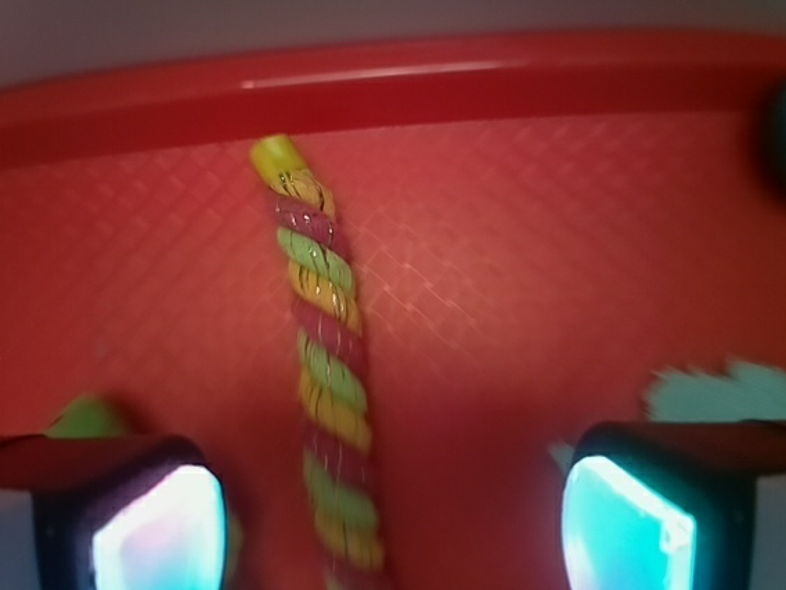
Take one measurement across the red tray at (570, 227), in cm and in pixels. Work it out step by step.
Physical span: about 15.3 cm
Opposite edges: (398, 45), (398, 576)
Span in pixels = 576 - 45 = 531 px
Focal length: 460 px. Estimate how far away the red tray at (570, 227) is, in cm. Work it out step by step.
Depth = focal length * physical span / span in pixels = 460 * 15.3 / 531 = 13.3 cm
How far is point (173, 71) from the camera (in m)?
0.126
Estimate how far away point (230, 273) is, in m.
0.135
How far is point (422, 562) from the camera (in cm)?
13.1
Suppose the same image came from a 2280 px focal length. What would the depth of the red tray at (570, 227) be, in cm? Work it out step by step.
Depth = focal length * physical span / span in pixels = 2280 * 15.3 / 531 = 65.7 cm
